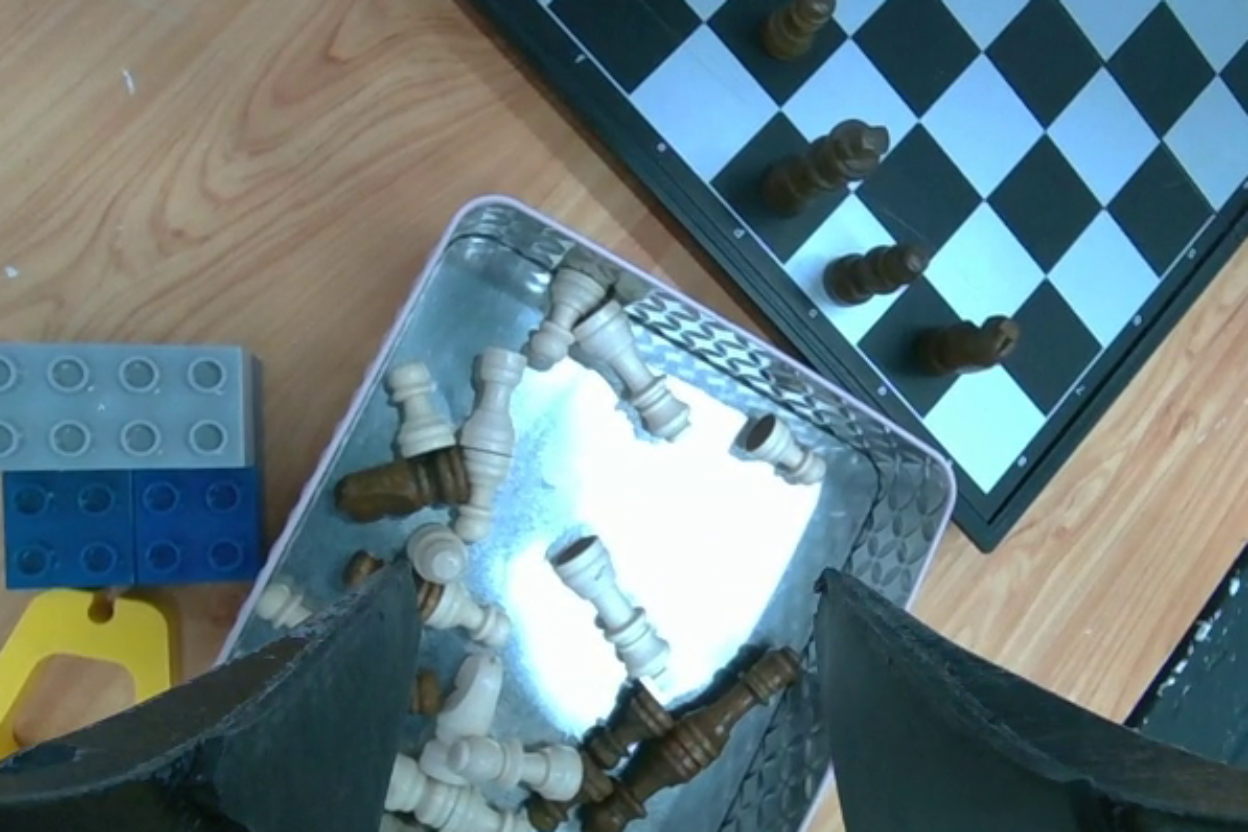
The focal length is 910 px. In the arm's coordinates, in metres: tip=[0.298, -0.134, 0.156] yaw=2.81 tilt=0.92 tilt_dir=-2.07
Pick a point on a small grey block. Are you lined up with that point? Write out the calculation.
Small grey block: pixel (82, 406)
Going straight down, the gripper lands at: (519, 540)
Error right in the image ≈ -0.114 m
Error up in the image ≈ 0.036 m
Image right, in the arm's axes = (cos(yaw), sin(yaw)) = (cos(2.81), sin(2.81)) = (-0.946, 0.326)
Image up, in the arm's axes = (-sin(yaw), cos(yaw)) = (-0.326, -0.946)
Move = error right · image right + error up · image up = -0.114 · (-0.946, 0.326) + 0.036 · (-0.326, -0.946) = (0.096, -0.071) m
Goal = tip + move = (0.298, -0.134) + (0.096, -0.071) = (0.394, -0.205) m
Length of the move = √(0.096² + (-0.071)²) = 0.119 m
Lined up (within 0.02 m)? 0.119 ≥ 0.02, so no
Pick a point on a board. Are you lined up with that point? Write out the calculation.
Board: pixel (1104, 107)
Going straight down, the gripper lands at: (519, 540)
Error right in the image ≈ 0.205 m
Error up in the image ≈ 0.155 m
Image right, in the arm's axes = (cos(yaw), sin(yaw)) = (cos(2.81), sin(2.81)) = (-0.946, 0.326)
Image up, in the arm's axes = (-sin(yaw), cos(yaw)) = (-0.326, -0.946)
Move = error right · image right + error up · image up = 0.205 · (-0.946, 0.326) + 0.155 · (-0.326, -0.946) = (-0.244, -0.080) m
Goal = tip + move = (0.298, -0.134) + (-0.244, -0.080) = (0.054, -0.214) m
Length of the move = √((-0.244)² + (-0.080)²) = 0.257 m
Lined up (within 0.02 m)? 0.257 ≥ 0.02, so no
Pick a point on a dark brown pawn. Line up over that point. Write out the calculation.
Dark brown pawn: pixel (839, 159)
Going straight down, the gripper lands at: (519, 540)
Error right in the image ≈ 0.080 m
Error up in the image ≈ 0.107 m
Image right, in the arm's axes = (cos(yaw), sin(yaw)) = (cos(2.81), sin(2.81)) = (-0.946, 0.326)
Image up, in the arm's axes = (-sin(yaw), cos(yaw)) = (-0.326, -0.946)
Move = error right · image right + error up · image up = 0.080 · (-0.946, 0.326) + 0.107 · (-0.326, -0.946) = (-0.111, -0.075) m
Goal = tip + move = (0.298, -0.134) + (-0.111, -0.075) = (0.187, -0.209) m
Length of the move = √((-0.111)² + (-0.075)²) = 0.134 m
Lined up already (within 0.02 m)? 0.134 ≥ 0.02, so no
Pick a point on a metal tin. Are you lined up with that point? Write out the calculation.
Metal tin: pixel (722, 538)
Going straight down, the gripper lands at: (519, 540)
Error right in the image ≈ 0.070 m
Error up in the image ≈ 0.001 m
Image right, in the arm's axes = (cos(yaw), sin(yaw)) = (cos(2.81), sin(2.81)) = (-0.946, 0.326)
Image up, in the arm's axes = (-sin(yaw), cos(yaw)) = (-0.326, -0.946)
Move = error right · image right + error up · image up = 0.070 · (-0.946, 0.326) + 0.001 · (-0.326, -0.946) = (-0.067, 0.022) m
Goal = tip + move = (0.298, -0.134) + (-0.067, 0.022) = (0.231, -0.112) m
Length of the move = √((-0.067)² + 0.022²) = 0.071 m
Lined up (within 0.02 m)? 0.071 ≥ 0.02, so no
